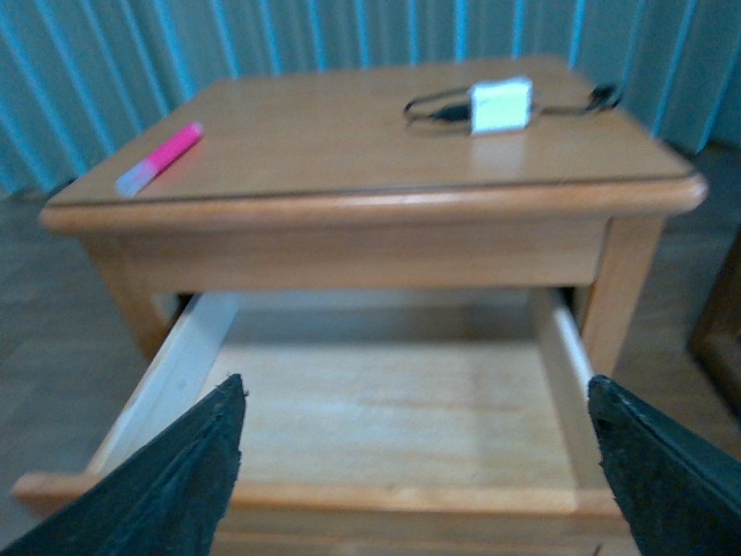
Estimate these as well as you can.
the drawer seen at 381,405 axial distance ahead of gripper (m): 0.232
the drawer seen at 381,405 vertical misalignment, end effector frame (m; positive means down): 0.237
